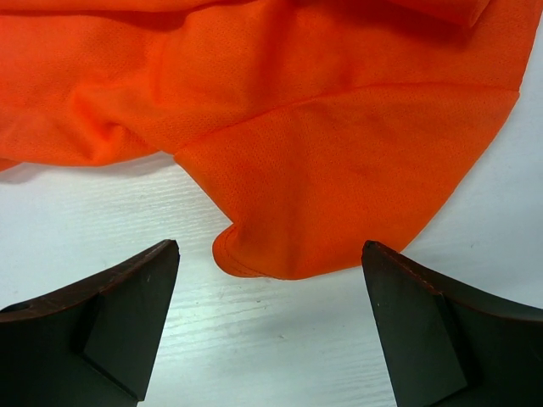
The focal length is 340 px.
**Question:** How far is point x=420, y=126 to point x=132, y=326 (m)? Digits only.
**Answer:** 0.144

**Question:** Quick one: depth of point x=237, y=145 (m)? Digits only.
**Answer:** 0.147

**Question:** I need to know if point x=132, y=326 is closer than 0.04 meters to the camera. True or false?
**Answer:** false

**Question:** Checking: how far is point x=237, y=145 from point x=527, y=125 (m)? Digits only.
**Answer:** 0.146

